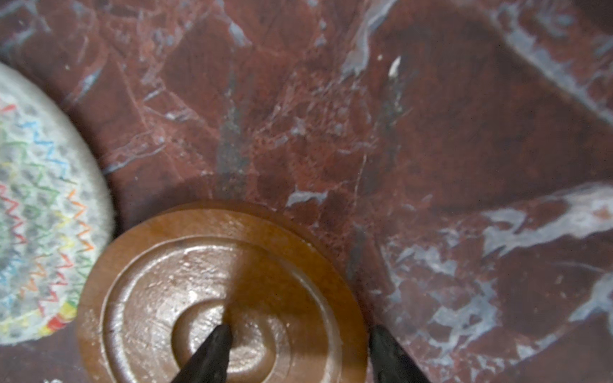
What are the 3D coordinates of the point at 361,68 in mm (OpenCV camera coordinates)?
(17, -36, 78)

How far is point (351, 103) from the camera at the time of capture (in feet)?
0.263

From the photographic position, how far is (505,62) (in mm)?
79

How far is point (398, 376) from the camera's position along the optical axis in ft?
0.221

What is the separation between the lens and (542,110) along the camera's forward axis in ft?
0.269

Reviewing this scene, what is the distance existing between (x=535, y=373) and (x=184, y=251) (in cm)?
14.8

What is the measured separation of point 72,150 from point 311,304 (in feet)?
0.307

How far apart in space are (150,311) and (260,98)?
82 mm

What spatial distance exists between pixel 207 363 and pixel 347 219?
0.062 metres

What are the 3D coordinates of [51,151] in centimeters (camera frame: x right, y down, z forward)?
(-8.4, -1.2, 7.6)

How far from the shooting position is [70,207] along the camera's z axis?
0.262ft

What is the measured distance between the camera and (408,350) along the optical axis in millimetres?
100

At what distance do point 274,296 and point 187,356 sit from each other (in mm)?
45

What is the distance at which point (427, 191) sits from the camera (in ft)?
0.283

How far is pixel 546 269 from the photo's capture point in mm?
93

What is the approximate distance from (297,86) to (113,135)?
0.066 m

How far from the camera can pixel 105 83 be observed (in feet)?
0.258

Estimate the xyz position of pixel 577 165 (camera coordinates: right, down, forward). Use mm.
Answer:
(91, -8, 86)
